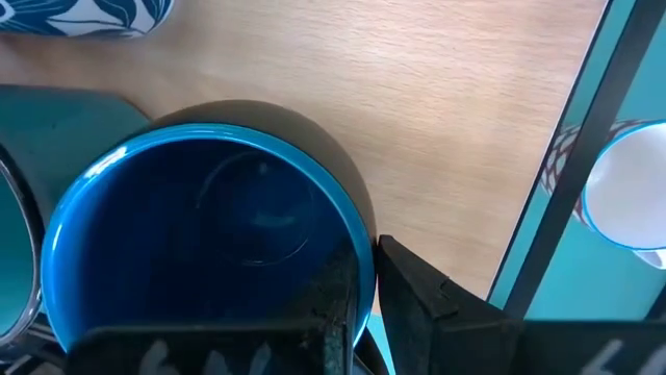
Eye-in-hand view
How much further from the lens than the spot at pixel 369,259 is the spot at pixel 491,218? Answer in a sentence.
The spot at pixel 491,218 is more remote from the camera than the spot at pixel 369,259 by 10.0 cm.
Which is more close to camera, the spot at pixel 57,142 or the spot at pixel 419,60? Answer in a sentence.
Checking the spot at pixel 57,142 against the spot at pixel 419,60, the one with less depth is the spot at pixel 57,142.
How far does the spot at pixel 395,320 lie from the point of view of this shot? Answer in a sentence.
The depth at the spot at pixel 395,320 is 7.7 cm.
